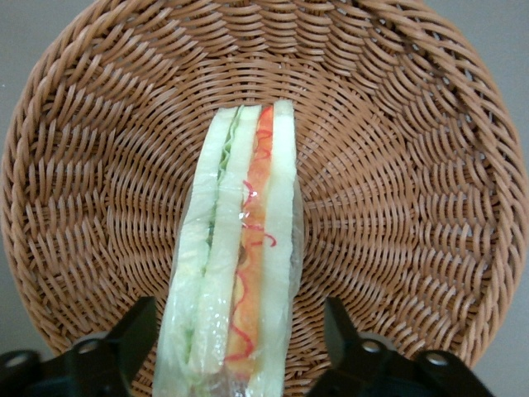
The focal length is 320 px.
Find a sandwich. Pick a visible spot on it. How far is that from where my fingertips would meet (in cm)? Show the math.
Where the fingertips would meet: at (243, 305), depth ≈ 16.3 cm
Sandwich: at (235, 248), depth ≈ 13.5 cm
Ahead = object depth − fingertip depth = 13.5 − 16.3 = -2.8 cm
Right of the fingertips ≈ -0.1 cm
Down from the fingertips ≈ -3.3 cm
Straight-line distance = √(ahead² + right² + down²) = √((-2.8)² + (-0.1)² + (-3.3)²) = 4.3 cm
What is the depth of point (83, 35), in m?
0.16
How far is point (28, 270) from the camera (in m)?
0.19
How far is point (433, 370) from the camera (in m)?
0.09
